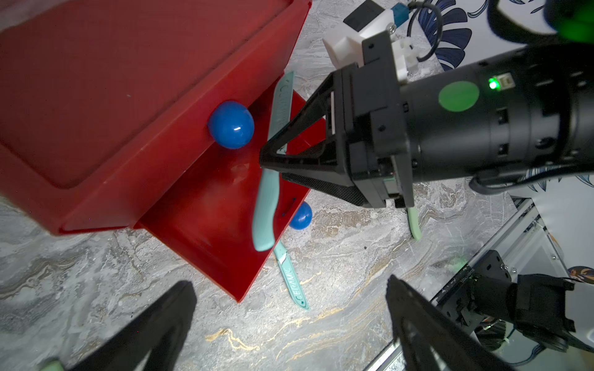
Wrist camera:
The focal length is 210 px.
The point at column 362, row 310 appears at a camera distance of 339 millimetres.
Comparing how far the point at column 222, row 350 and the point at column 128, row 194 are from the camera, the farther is the point at column 222, row 350.
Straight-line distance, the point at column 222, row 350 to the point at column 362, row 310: 217 millimetres.
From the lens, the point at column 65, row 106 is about 92 millimetres away.
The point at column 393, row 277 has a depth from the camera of 97 millimetres.
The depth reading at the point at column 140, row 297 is 261 millimetres.
